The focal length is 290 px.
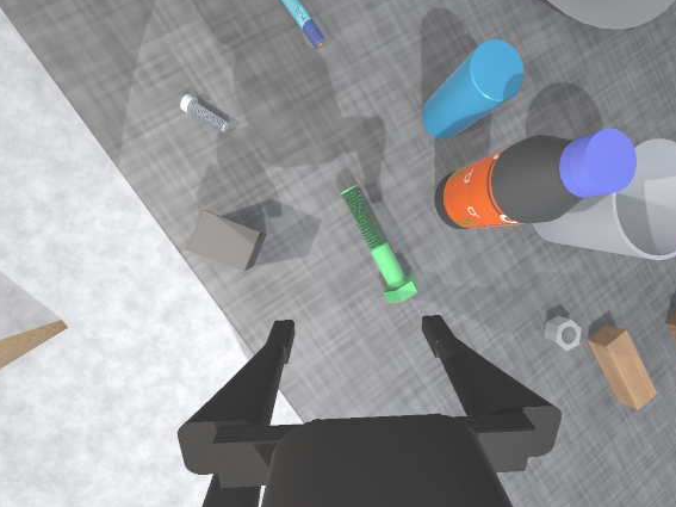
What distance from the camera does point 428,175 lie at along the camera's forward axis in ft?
0.806

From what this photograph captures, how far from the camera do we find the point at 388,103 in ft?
0.782

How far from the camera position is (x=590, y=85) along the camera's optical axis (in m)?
0.267

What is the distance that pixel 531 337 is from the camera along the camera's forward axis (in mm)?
266

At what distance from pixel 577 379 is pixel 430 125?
28.4cm

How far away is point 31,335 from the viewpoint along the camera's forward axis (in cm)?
84.7

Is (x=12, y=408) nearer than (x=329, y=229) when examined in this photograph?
No

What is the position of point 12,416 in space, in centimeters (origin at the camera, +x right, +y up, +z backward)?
(-101.0, -51.0, -95.7)

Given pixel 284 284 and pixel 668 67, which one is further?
pixel 668 67

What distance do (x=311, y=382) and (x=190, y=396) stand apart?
100.9cm

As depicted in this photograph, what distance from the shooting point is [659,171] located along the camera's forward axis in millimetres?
206

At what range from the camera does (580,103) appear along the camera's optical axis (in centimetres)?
26.6

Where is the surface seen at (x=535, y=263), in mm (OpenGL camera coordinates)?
(188, -9, -264)

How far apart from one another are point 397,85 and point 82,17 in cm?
22.7

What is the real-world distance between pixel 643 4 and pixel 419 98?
0.242 m

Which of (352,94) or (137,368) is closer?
(352,94)

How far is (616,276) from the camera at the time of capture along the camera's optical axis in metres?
0.278
